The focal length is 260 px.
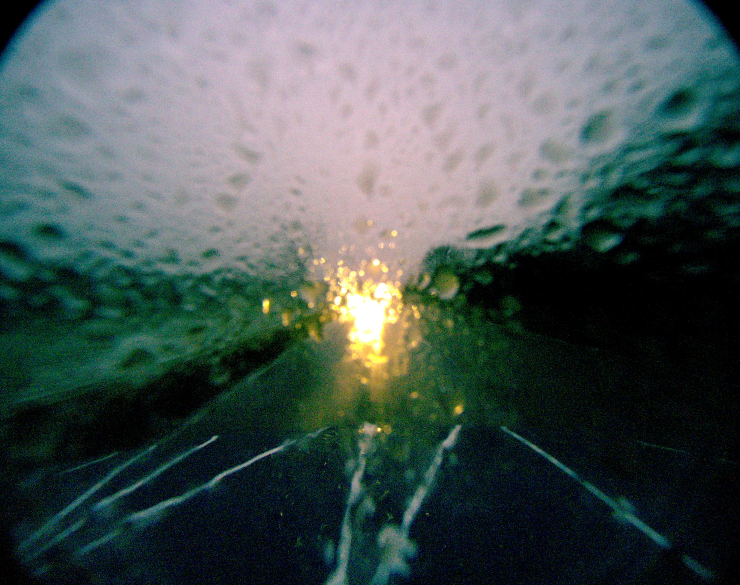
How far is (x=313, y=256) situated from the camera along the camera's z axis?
75.9ft

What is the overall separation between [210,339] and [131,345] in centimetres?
621

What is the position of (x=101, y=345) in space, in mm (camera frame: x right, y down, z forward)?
(-24973, 4638, 24013)

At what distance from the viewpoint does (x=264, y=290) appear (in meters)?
7.61

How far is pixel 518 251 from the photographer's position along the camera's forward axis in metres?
17.7

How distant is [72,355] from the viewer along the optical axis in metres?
20.4

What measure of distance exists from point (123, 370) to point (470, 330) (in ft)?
64.5

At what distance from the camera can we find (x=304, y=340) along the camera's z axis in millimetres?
9726

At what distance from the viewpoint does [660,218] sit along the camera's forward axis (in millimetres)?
10805

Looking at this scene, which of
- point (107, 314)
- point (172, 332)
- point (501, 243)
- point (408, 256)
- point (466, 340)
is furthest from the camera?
point (107, 314)

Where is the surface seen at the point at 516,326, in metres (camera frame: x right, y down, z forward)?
(6.93, 1.47, 12.43)

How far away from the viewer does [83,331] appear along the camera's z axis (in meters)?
33.3

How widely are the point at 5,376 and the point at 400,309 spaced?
2584 cm

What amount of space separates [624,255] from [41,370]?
3189 cm

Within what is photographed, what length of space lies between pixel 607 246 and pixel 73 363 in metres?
31.8

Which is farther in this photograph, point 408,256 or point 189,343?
point 189,343

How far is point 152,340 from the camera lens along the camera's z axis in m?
26.2

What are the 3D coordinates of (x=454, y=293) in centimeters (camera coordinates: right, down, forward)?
(1040, -19, 3235)

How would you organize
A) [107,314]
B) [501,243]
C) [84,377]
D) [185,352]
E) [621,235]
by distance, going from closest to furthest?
[621,235]
[84,377]
[185,352]
[501,243]
[107,314]

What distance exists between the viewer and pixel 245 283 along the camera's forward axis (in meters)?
7.33

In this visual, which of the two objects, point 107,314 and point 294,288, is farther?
point 107,314

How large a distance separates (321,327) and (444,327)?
19.8 ft

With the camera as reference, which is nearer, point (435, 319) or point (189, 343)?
point (435, 319)
